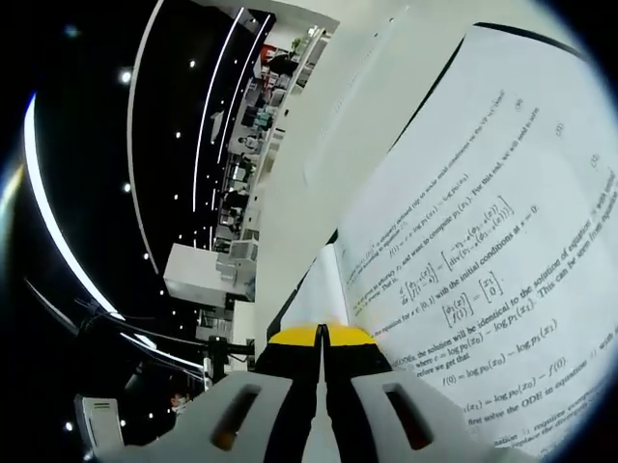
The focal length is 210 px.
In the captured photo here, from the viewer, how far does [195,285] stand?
358.5cm

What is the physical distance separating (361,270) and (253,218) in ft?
8.929

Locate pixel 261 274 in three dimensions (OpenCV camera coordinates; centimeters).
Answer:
(-15.3, 10.6, 53.9)

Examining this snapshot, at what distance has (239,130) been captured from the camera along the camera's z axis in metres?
4.938

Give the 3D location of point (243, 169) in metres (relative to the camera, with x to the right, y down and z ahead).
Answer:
(-1.985, -1.806, 5.072)

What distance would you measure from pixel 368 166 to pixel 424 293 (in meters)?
0.106

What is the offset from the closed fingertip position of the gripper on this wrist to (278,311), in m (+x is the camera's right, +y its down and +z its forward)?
(-0.065, 0.057, 0.178)

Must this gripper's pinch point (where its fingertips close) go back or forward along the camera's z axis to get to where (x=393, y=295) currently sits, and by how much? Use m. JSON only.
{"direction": "back", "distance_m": 0.044}

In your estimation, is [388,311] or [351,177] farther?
[351,177]

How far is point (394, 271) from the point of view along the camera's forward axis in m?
0.085

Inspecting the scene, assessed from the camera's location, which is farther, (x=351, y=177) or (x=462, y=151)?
(x=351, y=177)

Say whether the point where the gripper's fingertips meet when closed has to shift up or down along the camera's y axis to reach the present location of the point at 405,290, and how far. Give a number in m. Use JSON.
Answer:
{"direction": "up", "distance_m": 0.039}

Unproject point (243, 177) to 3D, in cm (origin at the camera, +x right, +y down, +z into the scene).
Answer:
(-197.1, -156.0, 508.8)

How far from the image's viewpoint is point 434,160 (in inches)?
2.92

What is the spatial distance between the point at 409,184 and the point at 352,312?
0.241 ft

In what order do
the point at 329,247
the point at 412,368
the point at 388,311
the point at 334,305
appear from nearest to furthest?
1. the point at 412,368
2. the point at 388,311
3. the point at 334,305
4. the point at 329,247

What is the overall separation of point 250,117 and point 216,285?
14.234 ft

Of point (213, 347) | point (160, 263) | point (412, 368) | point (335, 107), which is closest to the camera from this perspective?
point (412, 368)

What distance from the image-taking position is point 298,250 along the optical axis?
0.263 meters

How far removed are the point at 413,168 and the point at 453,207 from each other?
31 millimetres

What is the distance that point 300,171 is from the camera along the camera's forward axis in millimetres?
343

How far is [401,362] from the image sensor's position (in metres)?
0.067

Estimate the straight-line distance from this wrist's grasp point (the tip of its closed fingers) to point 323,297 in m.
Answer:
0.024

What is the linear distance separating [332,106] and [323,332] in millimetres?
289

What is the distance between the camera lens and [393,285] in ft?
0.273

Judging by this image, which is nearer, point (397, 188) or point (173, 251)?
point (397, 188)

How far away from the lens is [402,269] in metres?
0.081
